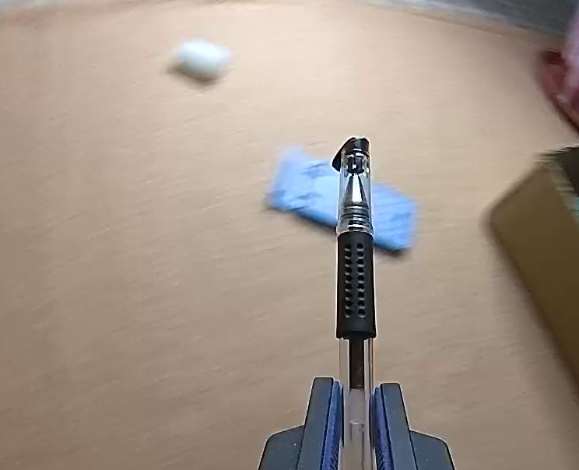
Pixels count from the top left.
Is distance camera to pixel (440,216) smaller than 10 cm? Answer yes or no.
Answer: no
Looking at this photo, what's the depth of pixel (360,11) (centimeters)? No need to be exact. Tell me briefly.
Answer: Pixel (360,11) lies at roughly 38 cm from the camera.
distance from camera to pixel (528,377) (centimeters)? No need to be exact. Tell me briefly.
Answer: Pixel (528,377) is at a depth of 23 cm.
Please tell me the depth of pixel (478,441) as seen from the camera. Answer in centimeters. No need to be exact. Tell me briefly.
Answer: The distance between the lens and pixel (478,441) is 21 cm.
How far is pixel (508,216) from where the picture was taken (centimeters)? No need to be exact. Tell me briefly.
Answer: The camera is separated from pixel (508,216) by 27 cm.
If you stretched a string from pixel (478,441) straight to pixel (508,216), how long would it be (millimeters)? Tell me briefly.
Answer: The estimated distance from pixel (508,216) to pixel (478,441) is 134 mm.
